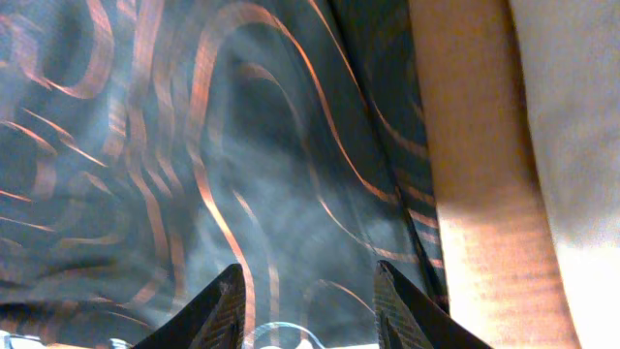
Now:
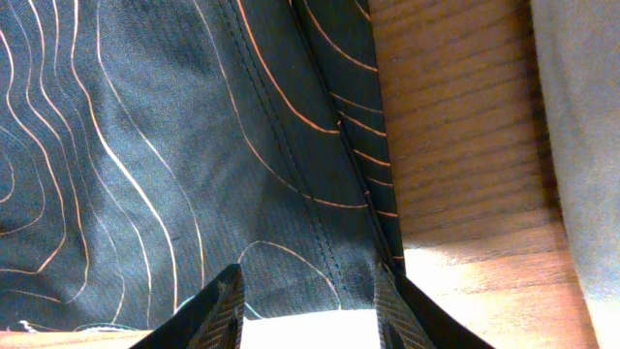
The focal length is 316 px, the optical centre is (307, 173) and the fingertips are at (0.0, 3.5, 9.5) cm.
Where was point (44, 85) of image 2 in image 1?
[161, 154]
